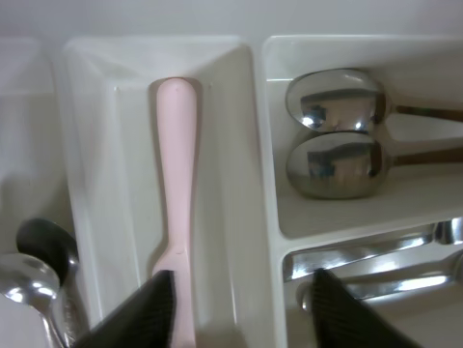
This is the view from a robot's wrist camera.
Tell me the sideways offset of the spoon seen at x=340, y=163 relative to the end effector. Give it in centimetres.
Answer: My estimate is 6 cm right.
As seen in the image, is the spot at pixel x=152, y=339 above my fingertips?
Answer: No.
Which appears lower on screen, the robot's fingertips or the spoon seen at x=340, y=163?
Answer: The robot's fingertips are lower in the photo.
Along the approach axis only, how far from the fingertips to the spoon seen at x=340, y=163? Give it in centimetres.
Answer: I'd say 11 cm.
